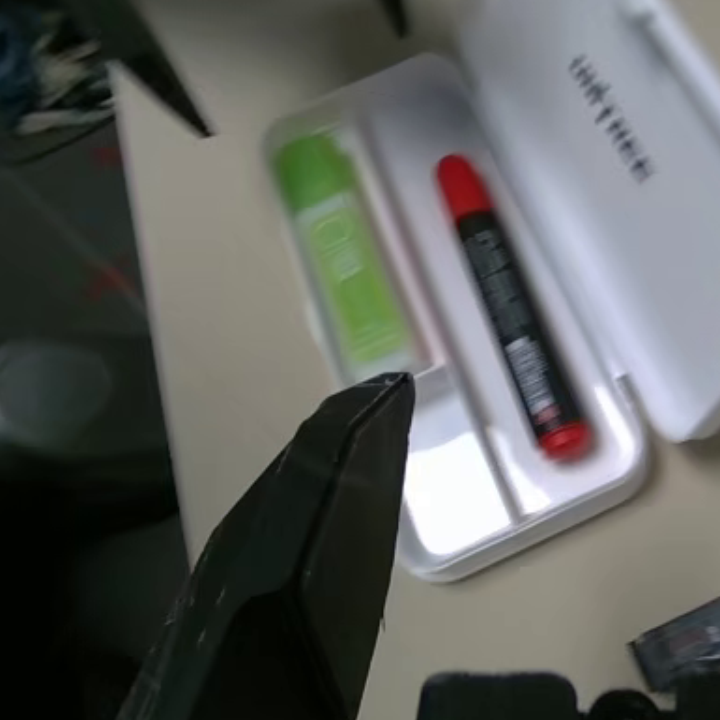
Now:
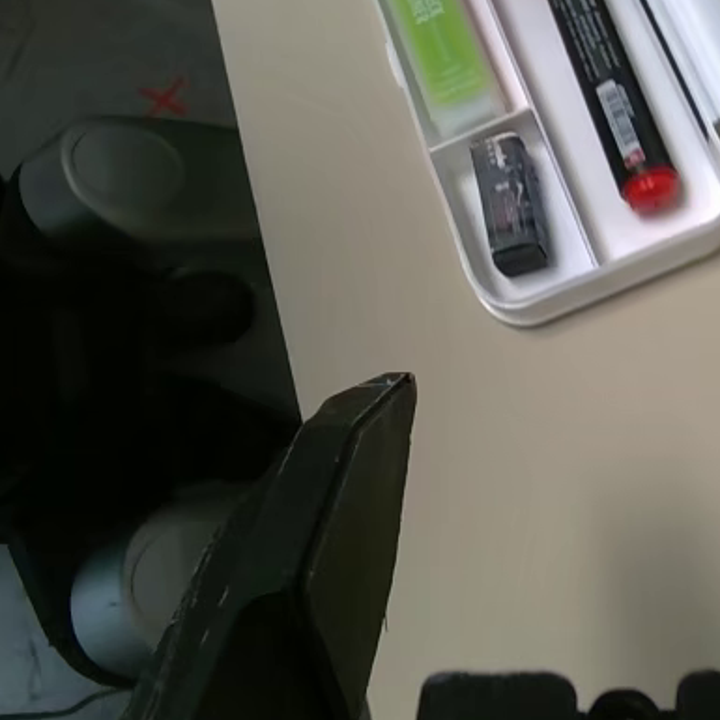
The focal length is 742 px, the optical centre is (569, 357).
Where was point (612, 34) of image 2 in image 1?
[521, 292]
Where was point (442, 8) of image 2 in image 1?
[361, 266]
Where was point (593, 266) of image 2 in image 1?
[512, 521]
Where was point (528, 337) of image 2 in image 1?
[450, 592]
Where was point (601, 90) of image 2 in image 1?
[512, 347]
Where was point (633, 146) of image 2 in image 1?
[546, 402]
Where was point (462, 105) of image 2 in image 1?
[379, 359]
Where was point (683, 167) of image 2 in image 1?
[595, 415]
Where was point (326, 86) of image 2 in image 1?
[249, 337]
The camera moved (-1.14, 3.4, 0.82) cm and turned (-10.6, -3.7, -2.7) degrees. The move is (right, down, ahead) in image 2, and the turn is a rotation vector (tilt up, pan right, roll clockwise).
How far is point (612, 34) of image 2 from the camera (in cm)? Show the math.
Same point in image 1: (521, 292)
Lens distortion: small
Without the rotation = (521, 292) rotated by (10.6, 3.7, 2.7) degrees = (575, 149)
Disparity in y = 149 - 34 = 115 px
Pixels from centre = 149 - 357 = -208 px
Depth = (focal length * move down - pixels from centre * move ahead) / disparity = (742 * 3.4 - (-208) * 0.82) / 115 = (2522.8 - (-170.56)) / 115 = 2693.36 / 115 = 23.4 cm
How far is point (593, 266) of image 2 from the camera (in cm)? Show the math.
Same point in image 1: (512, 521)
Lens distortion: small
Without the rotation = (512, 521) rotated by (10.6, 3.7, 2.7) degrees = (557, 379)
Disparity in y = 379 - 266 = 113 px
Pixels from centre = 379 - 357 = 22 px
Depth = (focal length * move down - pixels from centre * move ahead) / disparity = (742 * 3.4 - 22 * 0.82) / 113 = (2522.8 - 18.04) / 113 = 2504.76 / 113 = 22.2 cm
